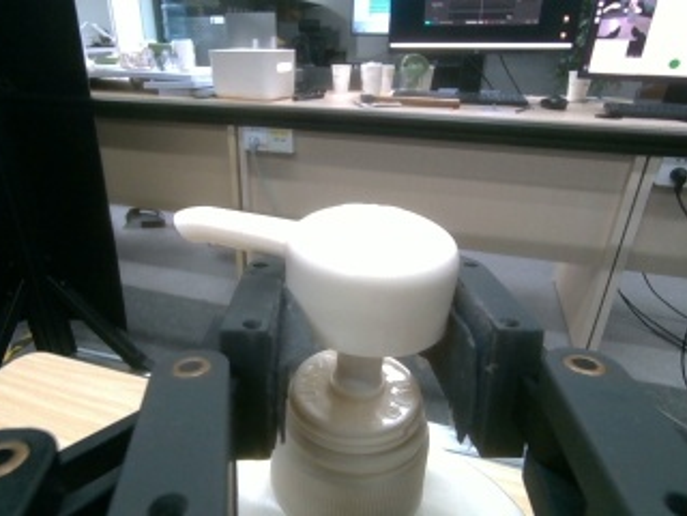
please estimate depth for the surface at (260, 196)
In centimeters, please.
It's roughly 159.6 centimeters from the lens.
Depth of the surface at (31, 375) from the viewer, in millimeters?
Roughly 441 millimeters.
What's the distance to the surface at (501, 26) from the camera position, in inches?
The surface at (501, 26) sits about 61.5 inches away.
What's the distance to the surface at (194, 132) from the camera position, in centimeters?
Roughly 152.8 centimeters from the viewpoint.
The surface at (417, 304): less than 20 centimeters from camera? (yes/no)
Yes
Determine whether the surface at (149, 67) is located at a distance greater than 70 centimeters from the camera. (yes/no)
Yes
